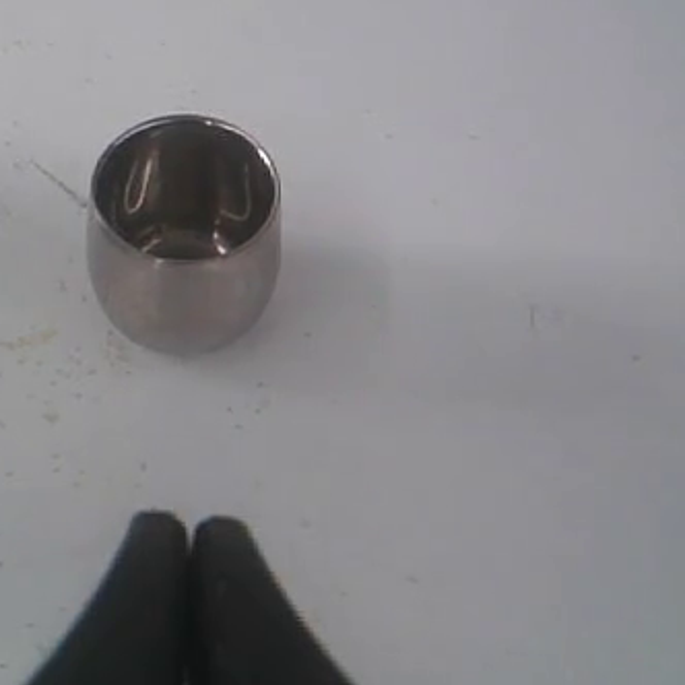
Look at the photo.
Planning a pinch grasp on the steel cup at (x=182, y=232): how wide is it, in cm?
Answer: 6.8
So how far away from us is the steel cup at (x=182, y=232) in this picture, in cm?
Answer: 42.3
